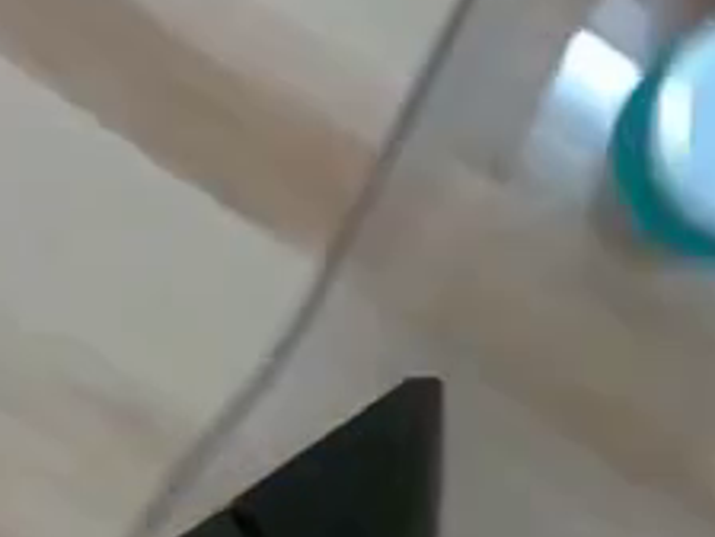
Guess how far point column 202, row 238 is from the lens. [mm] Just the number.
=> 240
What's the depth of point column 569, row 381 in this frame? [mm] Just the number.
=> 224
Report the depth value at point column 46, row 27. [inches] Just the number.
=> 9.7
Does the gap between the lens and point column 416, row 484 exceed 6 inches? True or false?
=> False
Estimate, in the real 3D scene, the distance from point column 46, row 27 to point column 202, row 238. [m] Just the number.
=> 0.059
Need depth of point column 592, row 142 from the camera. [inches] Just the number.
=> 8.8
